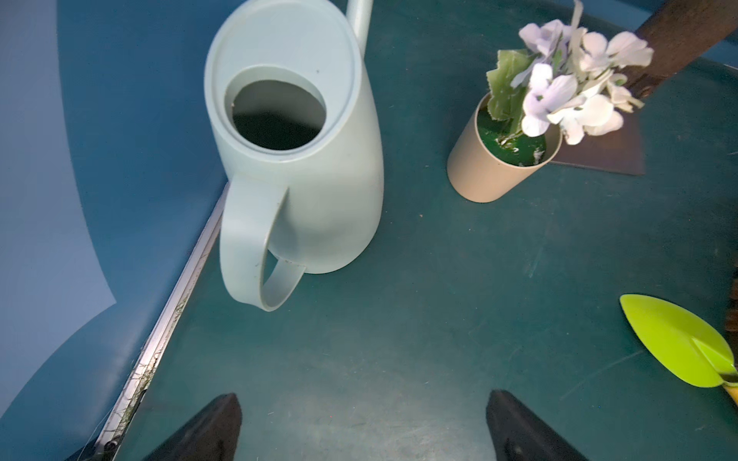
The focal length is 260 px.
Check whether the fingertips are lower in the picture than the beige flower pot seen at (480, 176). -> yes
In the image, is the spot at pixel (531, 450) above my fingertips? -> no
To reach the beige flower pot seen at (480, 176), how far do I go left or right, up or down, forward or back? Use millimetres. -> 115 mm right, then 27 mm up, then 194 mm forward
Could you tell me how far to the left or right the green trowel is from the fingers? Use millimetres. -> 296 mm right
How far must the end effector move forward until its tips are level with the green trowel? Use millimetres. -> 148 mm
